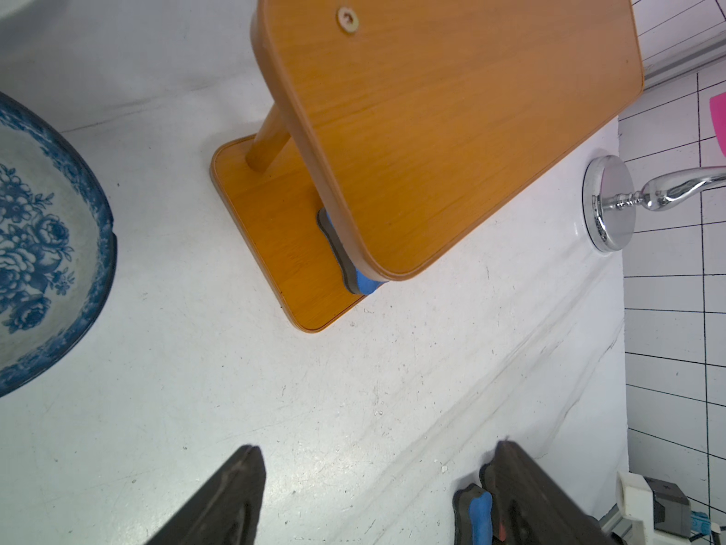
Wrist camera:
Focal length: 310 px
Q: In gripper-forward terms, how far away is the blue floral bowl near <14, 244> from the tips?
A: Something like 7.9 centimeters.
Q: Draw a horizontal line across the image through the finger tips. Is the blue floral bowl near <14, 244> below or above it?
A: In the image, the blue floral bowl near <14, 244> is above the finger tips.
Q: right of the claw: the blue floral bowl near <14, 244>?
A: no
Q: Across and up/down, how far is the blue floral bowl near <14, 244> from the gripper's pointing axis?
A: It's 17.2 centimeters left and 3.4 centimeters up in the gripper's frame.
